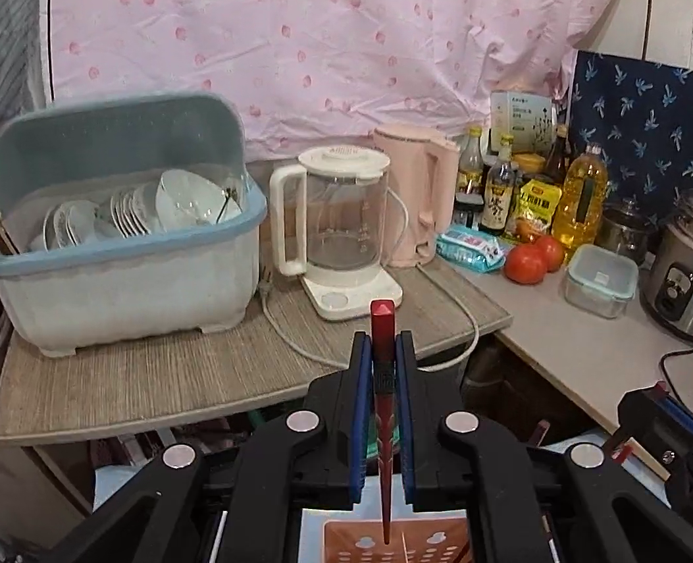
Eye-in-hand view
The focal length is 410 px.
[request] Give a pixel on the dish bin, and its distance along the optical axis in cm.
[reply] (119,271), 42.5 cm
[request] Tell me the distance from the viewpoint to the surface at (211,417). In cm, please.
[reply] 45.3 cm
